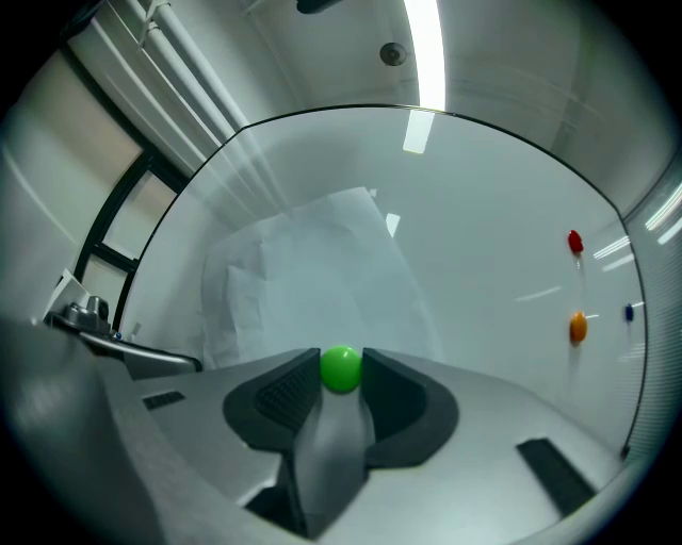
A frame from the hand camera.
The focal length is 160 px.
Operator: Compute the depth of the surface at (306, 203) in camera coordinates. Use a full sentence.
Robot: The surface at (306, 203) is at a depth of 16.7 cm.
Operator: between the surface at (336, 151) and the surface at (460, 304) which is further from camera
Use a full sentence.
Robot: Of the surface at (336, 151) and the surface at (460, 304), the one with the larger depth is the surface at (336, 151).
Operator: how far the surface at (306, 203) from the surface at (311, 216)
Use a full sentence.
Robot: A straight line from the surface at (306, 203) to the surface at (311, 216) would be 2.2 cm long.
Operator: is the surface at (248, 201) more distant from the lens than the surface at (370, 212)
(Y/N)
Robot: Y.
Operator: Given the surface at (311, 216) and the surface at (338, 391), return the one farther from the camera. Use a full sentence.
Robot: When the surface at (311, 216) and the surface at (338, 391) are compared by camera distance, the farther is the surface at (311, 216).
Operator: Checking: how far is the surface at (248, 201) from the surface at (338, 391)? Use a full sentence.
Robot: The estimated distance from the surface at (338, 391) to the surface at (248, 201) is 23.7 cm.
